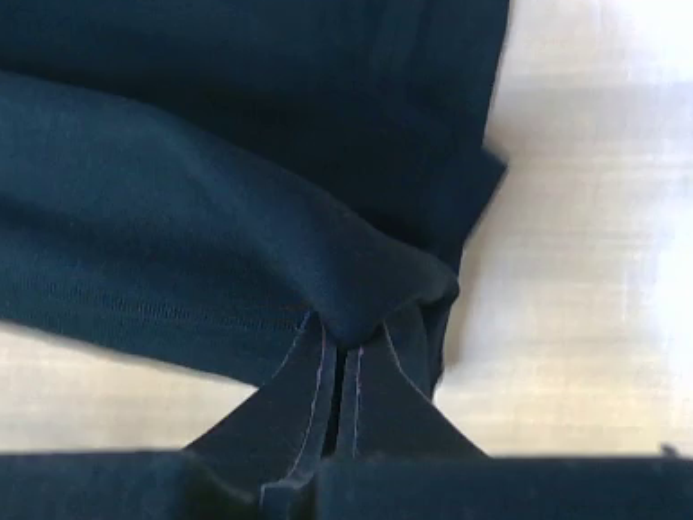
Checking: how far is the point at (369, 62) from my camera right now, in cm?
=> 24.7 centimetres.
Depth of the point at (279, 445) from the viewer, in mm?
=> 82 millimetres.
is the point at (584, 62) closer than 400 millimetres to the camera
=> Yes.
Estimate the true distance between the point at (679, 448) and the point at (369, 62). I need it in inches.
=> 7.1 inches.
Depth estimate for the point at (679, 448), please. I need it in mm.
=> 258 millimetres.
